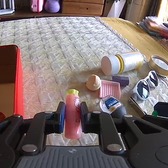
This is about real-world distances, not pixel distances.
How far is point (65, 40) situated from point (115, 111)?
27.4cm

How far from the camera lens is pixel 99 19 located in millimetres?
609

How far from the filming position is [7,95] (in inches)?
9.80

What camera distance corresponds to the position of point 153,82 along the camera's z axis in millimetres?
324

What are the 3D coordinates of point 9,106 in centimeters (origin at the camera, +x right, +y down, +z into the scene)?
(-13.1, 4.3, 23.2)

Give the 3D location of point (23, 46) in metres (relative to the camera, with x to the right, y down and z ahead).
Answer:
(-0.169, -0.103, 0.373)

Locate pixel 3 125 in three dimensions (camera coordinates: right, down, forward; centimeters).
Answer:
(-5.1, 2.8, 8.1)

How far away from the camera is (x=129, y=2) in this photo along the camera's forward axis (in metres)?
1.644

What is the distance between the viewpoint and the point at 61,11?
4.970 ft

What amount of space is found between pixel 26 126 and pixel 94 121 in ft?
0.154

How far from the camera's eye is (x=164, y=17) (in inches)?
58.72

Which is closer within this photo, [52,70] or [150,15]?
[52,70]

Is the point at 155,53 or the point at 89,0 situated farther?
the point at 89,0

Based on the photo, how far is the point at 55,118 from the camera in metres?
0.110

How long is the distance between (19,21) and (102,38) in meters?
0.311

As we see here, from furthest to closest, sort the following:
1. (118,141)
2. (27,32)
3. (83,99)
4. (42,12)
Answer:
(42,12) > (27,32) > (83,99) > (118,141)

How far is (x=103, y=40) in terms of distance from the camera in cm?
46.1

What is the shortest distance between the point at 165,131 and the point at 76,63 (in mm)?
300

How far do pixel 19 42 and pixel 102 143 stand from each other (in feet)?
1.339

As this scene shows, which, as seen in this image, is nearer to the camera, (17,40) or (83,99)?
(83,99)

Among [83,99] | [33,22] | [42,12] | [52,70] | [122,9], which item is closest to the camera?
[83,99]

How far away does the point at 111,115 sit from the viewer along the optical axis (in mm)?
246

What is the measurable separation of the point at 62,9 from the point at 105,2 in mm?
525
